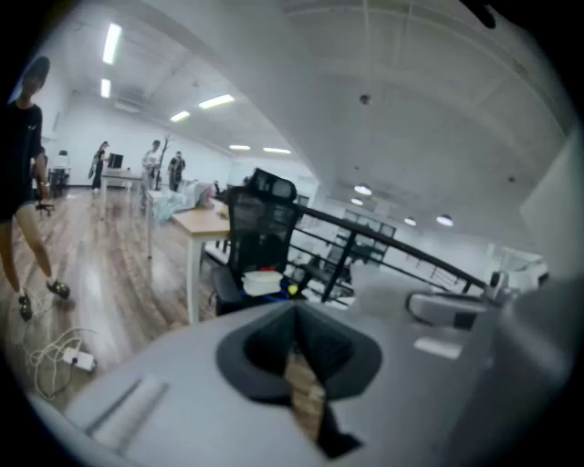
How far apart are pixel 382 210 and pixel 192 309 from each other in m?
7.438

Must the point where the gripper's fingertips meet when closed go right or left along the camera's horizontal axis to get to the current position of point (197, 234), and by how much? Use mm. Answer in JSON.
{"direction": "left", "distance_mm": 460}

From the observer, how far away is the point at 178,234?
1934 mm

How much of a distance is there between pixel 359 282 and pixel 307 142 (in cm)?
314.8

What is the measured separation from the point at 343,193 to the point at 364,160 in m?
2.552

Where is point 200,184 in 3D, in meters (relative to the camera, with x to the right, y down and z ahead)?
(-0.793, -0.423, 1.012)

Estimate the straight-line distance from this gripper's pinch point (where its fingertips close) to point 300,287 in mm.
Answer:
897

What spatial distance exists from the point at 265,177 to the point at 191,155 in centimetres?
566.8

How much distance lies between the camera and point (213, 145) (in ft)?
15.379

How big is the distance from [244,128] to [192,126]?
1.912 meters

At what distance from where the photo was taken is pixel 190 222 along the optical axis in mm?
652

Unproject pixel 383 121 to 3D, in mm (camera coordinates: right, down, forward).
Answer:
(1972, -2440, 2156)

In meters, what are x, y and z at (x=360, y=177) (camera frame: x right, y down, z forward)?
(2.665, -2.217, 4.843)

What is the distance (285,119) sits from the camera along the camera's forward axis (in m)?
1.765

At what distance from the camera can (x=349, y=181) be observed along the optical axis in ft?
17.805

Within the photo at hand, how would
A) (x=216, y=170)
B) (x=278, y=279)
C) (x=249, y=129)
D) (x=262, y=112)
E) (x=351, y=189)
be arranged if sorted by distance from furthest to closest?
(x=351, y=189) > (x=216, y=170) > (x=249, y=129) > (x=262, y=112) > (x=278, y=279)

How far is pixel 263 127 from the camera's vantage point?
3.443 metres

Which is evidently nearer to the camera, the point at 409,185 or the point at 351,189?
the point at 409,185

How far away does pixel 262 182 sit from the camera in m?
0.830

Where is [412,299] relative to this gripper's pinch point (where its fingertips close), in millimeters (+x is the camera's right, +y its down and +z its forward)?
(125, 19, 4)

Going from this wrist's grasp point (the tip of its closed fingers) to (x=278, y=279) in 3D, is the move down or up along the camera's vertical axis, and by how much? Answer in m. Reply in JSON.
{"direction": "down", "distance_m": 0.226}

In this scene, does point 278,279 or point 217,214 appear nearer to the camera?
point 278,279

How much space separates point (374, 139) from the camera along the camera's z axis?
281.8cm

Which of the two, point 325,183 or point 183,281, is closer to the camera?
point 183,281

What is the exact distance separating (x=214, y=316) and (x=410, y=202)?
24.613 feet

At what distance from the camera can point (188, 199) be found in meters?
0.909

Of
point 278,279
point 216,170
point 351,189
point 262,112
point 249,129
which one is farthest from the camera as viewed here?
point 351,189
